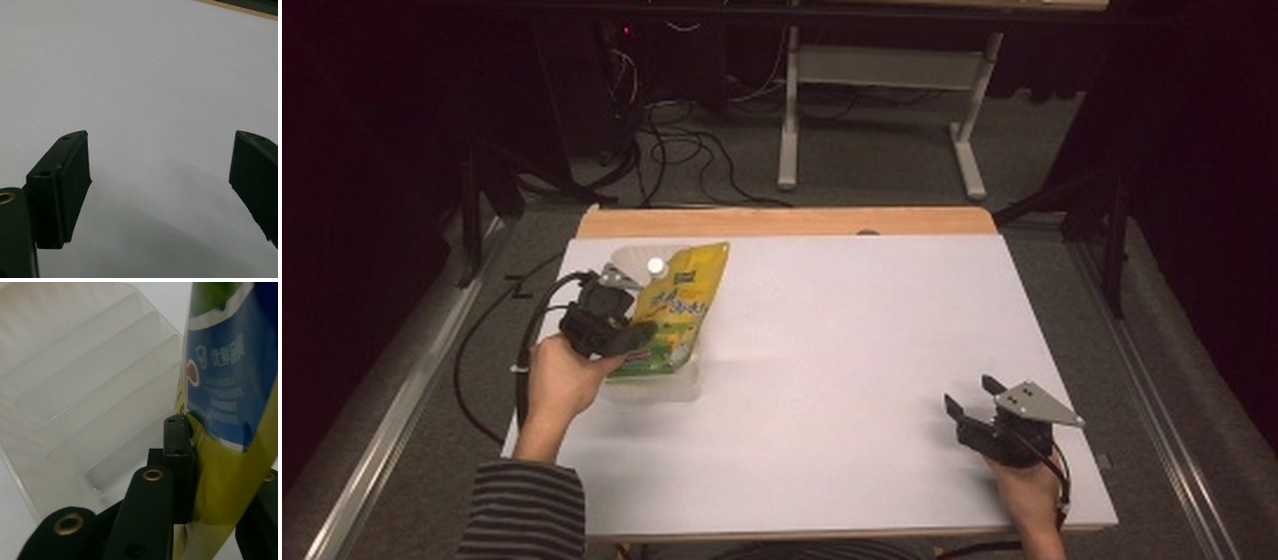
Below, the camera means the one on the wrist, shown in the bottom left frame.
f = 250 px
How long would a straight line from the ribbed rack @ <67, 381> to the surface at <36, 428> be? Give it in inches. ~2.4 inches
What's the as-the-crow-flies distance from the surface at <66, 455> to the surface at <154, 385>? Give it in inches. It's about 4.0 inches.
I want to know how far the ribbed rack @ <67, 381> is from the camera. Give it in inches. About 9.7 inches.
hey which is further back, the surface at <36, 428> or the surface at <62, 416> The surface at <62, 416>, by depth.
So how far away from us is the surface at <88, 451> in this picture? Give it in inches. That's 9.0 inches.
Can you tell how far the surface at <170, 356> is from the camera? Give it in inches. Maybe 9.8 inches.
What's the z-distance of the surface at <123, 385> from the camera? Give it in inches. About 9.6 inches from the camera.
